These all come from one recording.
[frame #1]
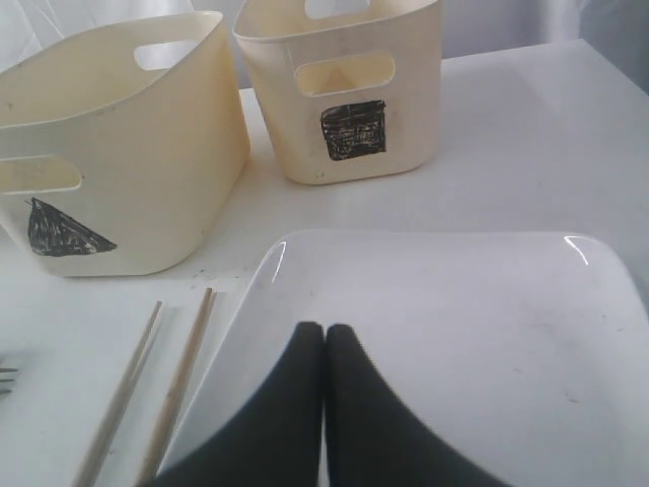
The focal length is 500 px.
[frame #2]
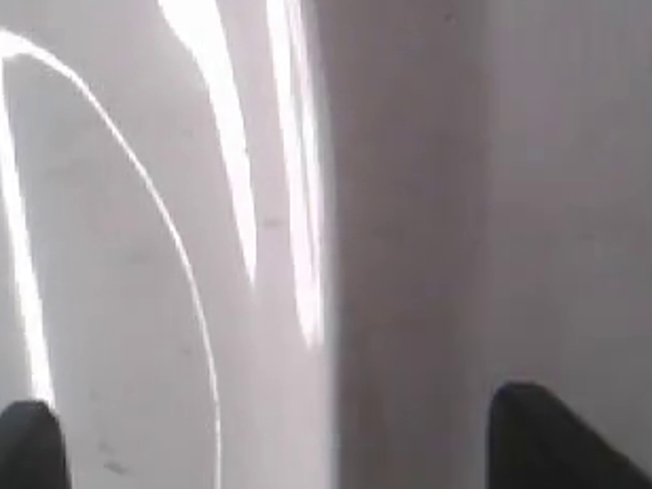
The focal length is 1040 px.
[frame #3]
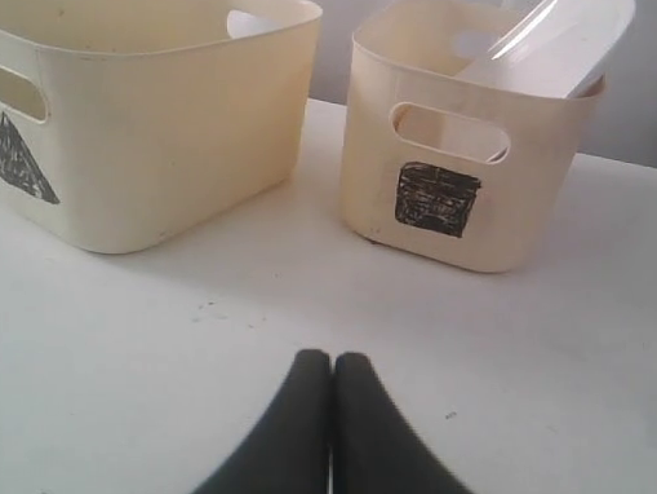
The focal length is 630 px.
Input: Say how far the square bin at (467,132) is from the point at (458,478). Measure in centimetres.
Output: The estimated distance from the point at (458,478) to the square bin at (467,132) is 23.3 centimeters.
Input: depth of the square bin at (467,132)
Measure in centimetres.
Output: The depth of the square bin at (467,132) is 44.4 centimeters.
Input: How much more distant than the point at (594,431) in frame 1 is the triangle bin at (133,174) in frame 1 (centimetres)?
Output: Seen from the camera, the triangle bin at (133,174) in frame 1 lies further off than the point at (594,431) in frame 1 by about 11.0 centimeters.
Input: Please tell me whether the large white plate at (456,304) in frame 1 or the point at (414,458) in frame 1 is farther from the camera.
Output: Of the large white plate at (456,304) in frame 1 and the point at (414,458) in frame 1, the more remote from the camera is the large white plate at (456,304) in frame 1.
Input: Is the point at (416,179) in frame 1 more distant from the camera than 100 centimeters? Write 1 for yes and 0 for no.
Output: 0
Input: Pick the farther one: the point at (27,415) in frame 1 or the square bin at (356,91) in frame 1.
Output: Depth comparison of the point at (27,415) in frame 1 and the square bin at (356,91) in frame 1: the farther is the square bin at (356,91) in frame 1.
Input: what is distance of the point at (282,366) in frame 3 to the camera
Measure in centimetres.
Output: Measured from the camera, the point at (282,366) in frame 3 is 37.1 centimeters away.
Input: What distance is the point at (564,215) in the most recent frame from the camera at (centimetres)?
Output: The range from the camera to the point at (564,215) in the most recent frame is 54.1 centimeters.
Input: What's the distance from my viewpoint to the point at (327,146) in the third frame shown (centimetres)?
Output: The estimated depth of the point at (327,146) in the third frame shown from the camera is 63.1 centimeters.
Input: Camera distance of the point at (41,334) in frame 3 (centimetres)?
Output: Along the camera's viewing axis, the point at (41,334) in frame 3 is 38.6 centimeters out.
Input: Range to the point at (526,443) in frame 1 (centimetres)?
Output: The depth at the point at (526,443) in frame 1 is 24.7 centimeters.
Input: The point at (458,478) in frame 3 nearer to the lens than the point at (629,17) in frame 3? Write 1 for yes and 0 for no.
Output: 1
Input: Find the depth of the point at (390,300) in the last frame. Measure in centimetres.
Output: From where the picture was taken, the point at (390,300) in the last frame is about 42.9 centimeters away.
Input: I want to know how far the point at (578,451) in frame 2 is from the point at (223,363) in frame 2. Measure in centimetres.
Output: The distance from the point at (578,451) in frame 2 to the point at (223,363) in frame 2 is 7.6 centimeters.
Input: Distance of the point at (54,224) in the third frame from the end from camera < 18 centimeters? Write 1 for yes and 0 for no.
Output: 0
